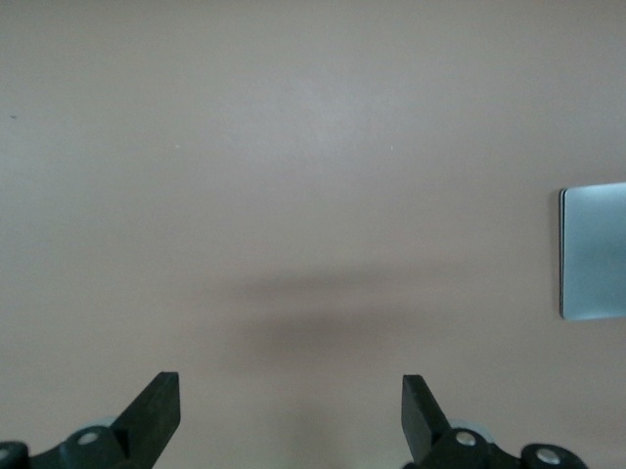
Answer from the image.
The distance from the camera to the point at [226, 370] comes out to 63.6 cm.
The point at [247, 117] is at a depth of 57.7 cm.
The distance from the camera to the point at [543, 257] is 59.3 cm.
The Euclidean distance from the point at [226, 370] to the point at [39, 425] measures 35.2 cm.
The distance between the lens and the point at [501, 234] is 59.0 cm.
The point at [39, 425] lies at roughly 66.1 cm from the camera.
The camera sees the point at [533, 318] at a depth of 60.7 cm.
